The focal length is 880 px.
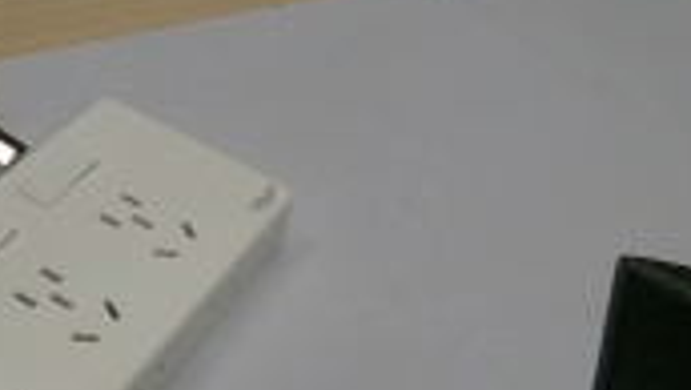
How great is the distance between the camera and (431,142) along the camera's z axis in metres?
0.394

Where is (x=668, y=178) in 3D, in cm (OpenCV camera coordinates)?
(13.7, -0.5, 41.2)

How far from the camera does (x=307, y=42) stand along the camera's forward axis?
1.415ft

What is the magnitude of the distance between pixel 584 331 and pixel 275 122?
0.150m

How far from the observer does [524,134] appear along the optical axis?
0.413 metres

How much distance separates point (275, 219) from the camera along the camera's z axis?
30.6cm

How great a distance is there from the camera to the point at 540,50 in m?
0.468

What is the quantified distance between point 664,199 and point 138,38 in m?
0.241

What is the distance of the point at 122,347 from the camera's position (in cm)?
24.9

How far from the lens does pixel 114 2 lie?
0.459m

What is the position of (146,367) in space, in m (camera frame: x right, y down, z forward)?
(-0.058, 0.050, 0.248)

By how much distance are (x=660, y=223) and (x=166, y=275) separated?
0.712 ft

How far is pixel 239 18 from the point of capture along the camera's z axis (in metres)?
0.434

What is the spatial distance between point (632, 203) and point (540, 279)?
0.072 m

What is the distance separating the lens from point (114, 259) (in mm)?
273

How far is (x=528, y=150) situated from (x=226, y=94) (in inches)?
5.26

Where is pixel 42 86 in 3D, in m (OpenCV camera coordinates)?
(-0.130, -0.047, 0.365)

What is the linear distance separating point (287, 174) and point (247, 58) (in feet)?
0.264
